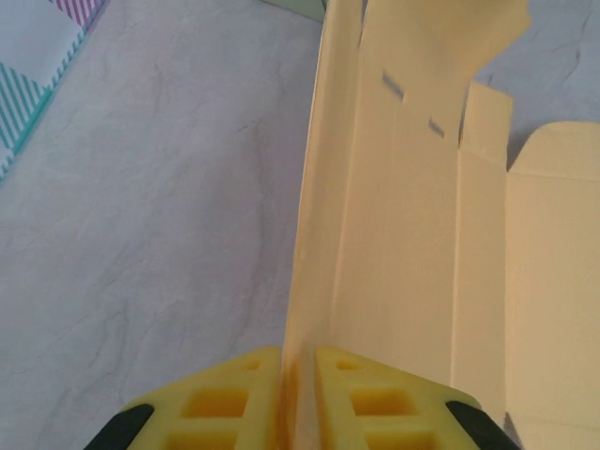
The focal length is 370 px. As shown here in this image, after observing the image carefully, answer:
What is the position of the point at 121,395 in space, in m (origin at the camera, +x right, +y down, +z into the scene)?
(-0.150, 0.146, 0.315)

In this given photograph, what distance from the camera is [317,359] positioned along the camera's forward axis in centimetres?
8.1

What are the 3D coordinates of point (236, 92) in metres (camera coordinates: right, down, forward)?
(-0.054, -0.124, 0.340)

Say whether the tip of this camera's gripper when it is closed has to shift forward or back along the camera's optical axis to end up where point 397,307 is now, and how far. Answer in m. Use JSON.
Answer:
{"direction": "forward", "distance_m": 0.062}

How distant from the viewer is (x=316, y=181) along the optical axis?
0.379ft

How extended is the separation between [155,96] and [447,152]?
0.30m

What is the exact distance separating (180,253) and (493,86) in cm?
28.2

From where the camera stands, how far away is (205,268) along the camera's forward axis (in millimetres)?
313

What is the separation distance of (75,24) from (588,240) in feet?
1.82

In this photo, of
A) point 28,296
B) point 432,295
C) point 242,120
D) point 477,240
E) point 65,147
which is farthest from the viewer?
point 65,147

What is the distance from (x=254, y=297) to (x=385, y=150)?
17.6 cm

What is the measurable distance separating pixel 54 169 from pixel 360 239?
396mm

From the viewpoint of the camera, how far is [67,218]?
380 millimetres

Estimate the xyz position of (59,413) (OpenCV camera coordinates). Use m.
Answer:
(-0.215, 0.171, 0.333)

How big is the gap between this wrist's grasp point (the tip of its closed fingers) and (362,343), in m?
0.05

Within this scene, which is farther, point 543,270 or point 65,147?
point 65,147

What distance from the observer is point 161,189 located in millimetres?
346

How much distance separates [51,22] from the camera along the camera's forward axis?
1.385ft

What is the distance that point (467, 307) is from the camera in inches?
7.67

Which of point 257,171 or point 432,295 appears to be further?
point 257,171

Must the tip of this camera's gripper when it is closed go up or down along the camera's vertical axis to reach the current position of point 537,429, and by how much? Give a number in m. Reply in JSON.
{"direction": "down", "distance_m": 0.073}

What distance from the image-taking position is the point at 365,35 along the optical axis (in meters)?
0.15

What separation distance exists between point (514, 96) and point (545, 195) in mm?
84

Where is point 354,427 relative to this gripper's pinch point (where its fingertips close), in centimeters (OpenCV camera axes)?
(0.9, -0.4, -3.6)

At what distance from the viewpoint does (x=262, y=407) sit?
63 millimetres

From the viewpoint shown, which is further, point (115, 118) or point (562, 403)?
point (115, 118)

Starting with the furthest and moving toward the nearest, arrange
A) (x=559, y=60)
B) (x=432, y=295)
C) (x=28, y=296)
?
(x=28, y=296), (x=559, y=60), (x=432, y=295)
